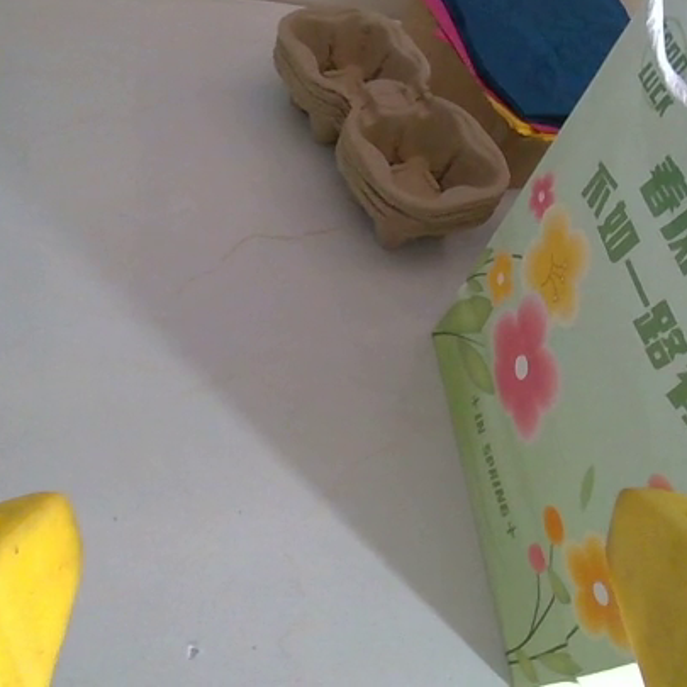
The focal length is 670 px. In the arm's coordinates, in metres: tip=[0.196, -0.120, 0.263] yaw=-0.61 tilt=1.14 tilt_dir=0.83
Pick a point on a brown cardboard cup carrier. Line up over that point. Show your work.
Brown cardboard cup carrier: pixel (390, 128)
Going straight down, the gripper lands: below the picture
Error right in the picture ≈ 0.092 m
Error up in the picture ≈ 0.344 m
Picture right, in the arm's axes = (cos(yaw), sin(yaw)) = (cos(-0.61), sin(-0.61)) = (0.820, -0.573)
Picture up, in the arm's axes = (-sin(yaw), cos(yaw)) = (0.573, 0.820)
Move = error right × picture right + error up × picture up = 0.092 × (0.820, -0.573) + 0.344 × (0.573, 0.820) = (0.273, 0.229) m
Target = tip + move = (0.196, -0.120) + (0.273, 0.229) = (0.469, 0.109) m
Distance to move = √(0.273² + 0.229²) = 0.356 m
Lined up to begin with (within 0.02 m)? 0.356 ≥ 0.02, so no
